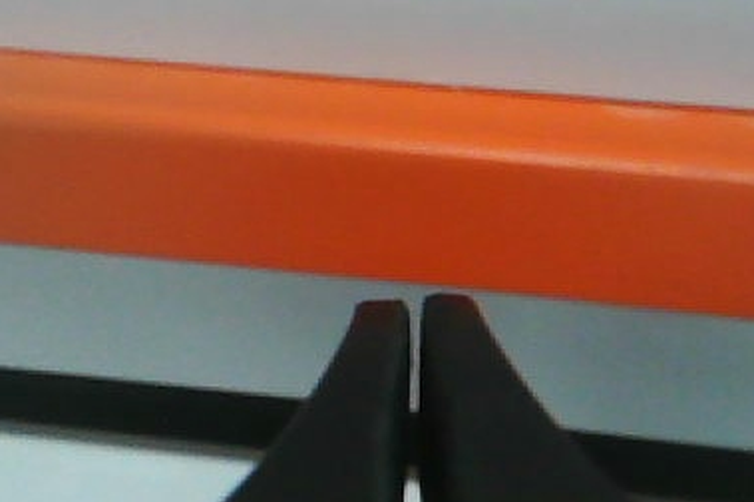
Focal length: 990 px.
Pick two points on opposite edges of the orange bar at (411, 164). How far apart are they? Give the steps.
True size ≈ 3.1 cm
Endpoints: (401, 278), (418, 86)
Size in the image = √((418 - 401)² + (278 - 86)²) = 193 px
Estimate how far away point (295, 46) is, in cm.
16.7
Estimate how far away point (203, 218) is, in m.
0.154
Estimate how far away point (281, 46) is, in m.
0.167
